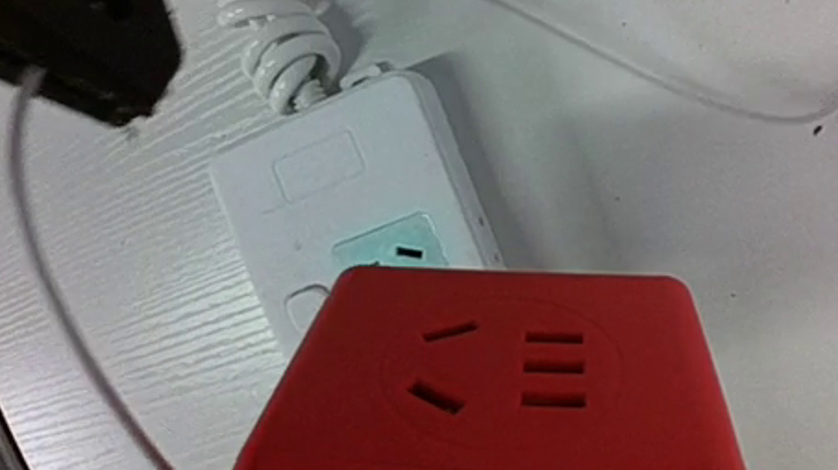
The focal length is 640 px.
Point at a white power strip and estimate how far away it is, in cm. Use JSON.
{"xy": [359, 182], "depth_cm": 19.5}
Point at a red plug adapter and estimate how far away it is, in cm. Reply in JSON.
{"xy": [487, 452], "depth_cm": 6.4}
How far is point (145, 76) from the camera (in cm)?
9.5
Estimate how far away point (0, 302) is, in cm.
24.9
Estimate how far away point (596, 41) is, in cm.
21.4
